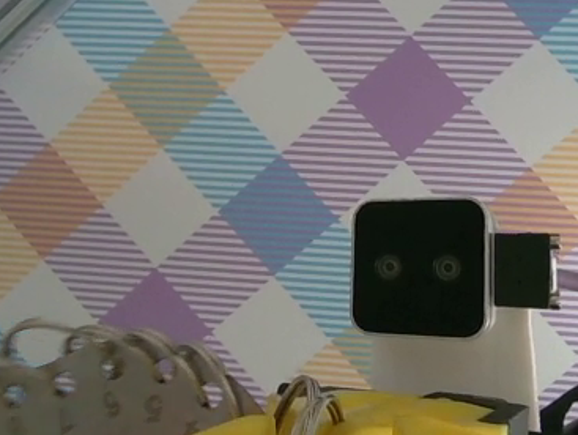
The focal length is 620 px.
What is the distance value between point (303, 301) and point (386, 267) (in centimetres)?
45.1

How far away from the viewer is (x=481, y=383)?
0.18 metres

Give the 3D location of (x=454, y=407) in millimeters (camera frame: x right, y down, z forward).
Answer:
(36, 42, 134)

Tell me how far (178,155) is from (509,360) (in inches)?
20.19

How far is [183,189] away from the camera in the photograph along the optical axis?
648 millimetres

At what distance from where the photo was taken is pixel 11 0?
0.64 meters

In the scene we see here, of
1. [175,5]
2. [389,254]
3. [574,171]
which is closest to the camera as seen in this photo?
[389,254]

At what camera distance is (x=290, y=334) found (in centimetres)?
63.6

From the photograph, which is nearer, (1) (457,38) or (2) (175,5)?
(1) (457,38)

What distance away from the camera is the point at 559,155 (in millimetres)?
587

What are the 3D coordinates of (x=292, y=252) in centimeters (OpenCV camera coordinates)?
(0.4, 3.6, 63.3)

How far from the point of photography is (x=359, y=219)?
191 mm

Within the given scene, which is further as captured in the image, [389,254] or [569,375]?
[569,375]

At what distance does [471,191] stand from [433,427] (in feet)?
1.79

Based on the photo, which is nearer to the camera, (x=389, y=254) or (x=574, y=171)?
(x=389, y=254)

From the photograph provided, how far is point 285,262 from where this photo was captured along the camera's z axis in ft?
2.08

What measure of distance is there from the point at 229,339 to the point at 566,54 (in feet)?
1.45

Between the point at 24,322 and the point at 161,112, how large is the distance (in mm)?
268

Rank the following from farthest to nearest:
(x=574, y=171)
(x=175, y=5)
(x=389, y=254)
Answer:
(x=175, y=5)
(x=574, y=171)
(x=389, y=254)

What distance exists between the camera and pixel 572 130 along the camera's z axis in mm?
584

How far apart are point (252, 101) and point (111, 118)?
0.15 meters

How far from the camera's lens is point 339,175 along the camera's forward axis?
62.2 cm

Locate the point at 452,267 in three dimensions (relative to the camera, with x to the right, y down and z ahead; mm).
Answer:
(48, 15, 179)
